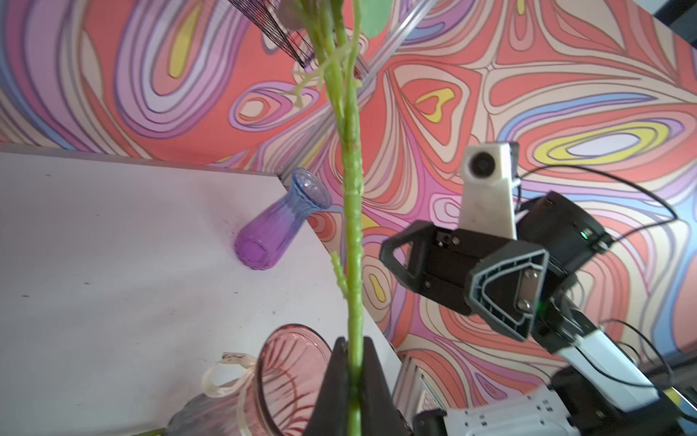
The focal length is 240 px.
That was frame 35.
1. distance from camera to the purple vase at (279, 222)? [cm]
about 49.8 cm
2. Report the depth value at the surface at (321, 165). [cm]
about 87.7 cm
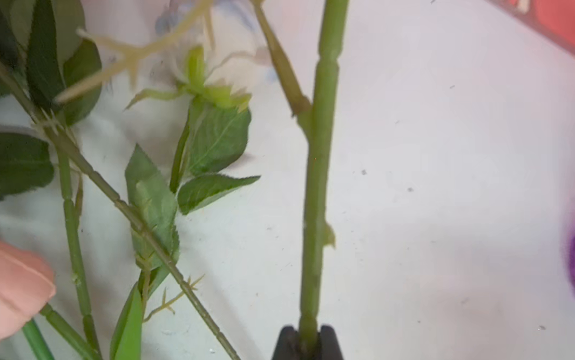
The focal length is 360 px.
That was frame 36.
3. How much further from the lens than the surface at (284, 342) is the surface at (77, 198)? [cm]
about 11.5 cm
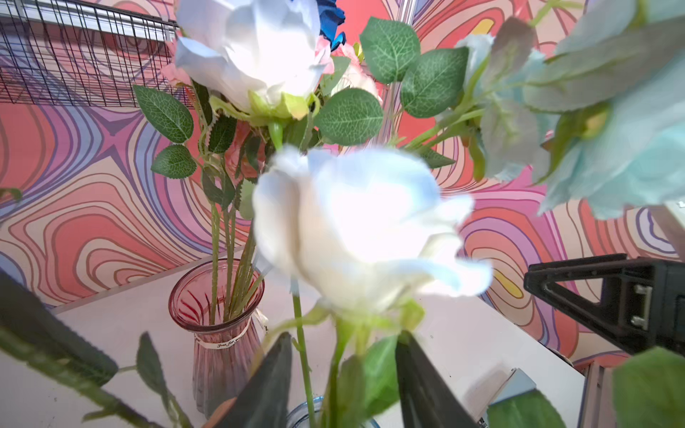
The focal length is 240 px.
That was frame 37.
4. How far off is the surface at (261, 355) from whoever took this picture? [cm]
about 8.0 cm
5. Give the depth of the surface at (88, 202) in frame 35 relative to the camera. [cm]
about 38.8 cm
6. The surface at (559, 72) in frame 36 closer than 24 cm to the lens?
nope
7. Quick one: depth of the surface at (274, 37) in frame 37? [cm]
about 10.3 cm
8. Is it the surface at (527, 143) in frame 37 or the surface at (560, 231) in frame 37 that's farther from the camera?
the surface at (560, 231) in frame 37
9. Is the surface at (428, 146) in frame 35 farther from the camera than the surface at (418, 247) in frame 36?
yep
